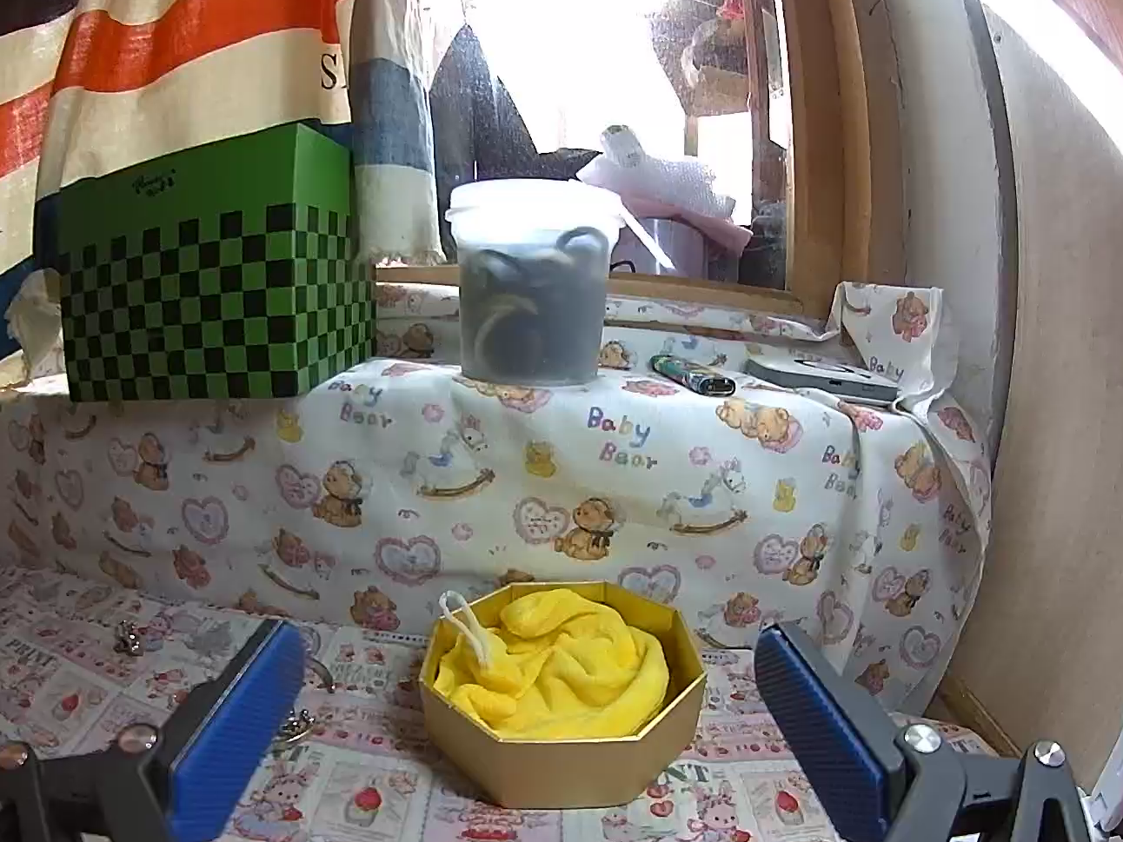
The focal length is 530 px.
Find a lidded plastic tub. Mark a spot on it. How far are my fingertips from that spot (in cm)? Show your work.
Where the fingertips would meet: pixel (536, 615), depth ≈ 12.9 cm
Lidded plastic tub: pixel (532, 284), depth ≈ 25.2 cm
Forward = object depth - fingertip depth = 25.2 - 12.9 = 12.3 cm
Right of the fingertips ≈ -0.1 cm
Down from the fingertips ≈ -12.8 cm
Total distance = √(forward² + right² + down²) = √(12.3² + (-0.1)² + (-12.8)²) = 17.8 cm
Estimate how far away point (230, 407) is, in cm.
25.6
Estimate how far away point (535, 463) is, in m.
0.263
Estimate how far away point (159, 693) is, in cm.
21.0
